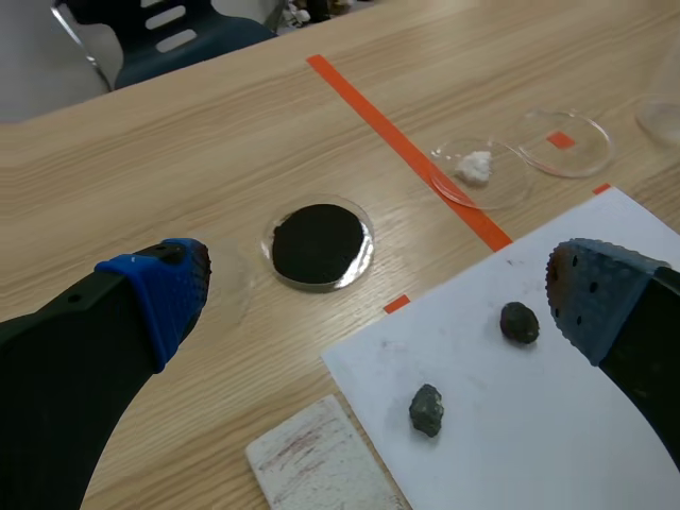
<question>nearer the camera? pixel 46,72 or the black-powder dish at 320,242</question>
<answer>the black-powder dish at 320,242</answer>
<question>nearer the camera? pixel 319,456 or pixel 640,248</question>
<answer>pixel 319,456</answer>
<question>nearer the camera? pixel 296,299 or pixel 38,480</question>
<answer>pixel 38,480</answer>
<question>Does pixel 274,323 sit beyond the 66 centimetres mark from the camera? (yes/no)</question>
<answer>no</answer>
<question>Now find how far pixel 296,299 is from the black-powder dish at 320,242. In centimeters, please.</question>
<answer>5.1 centimetres</answer>
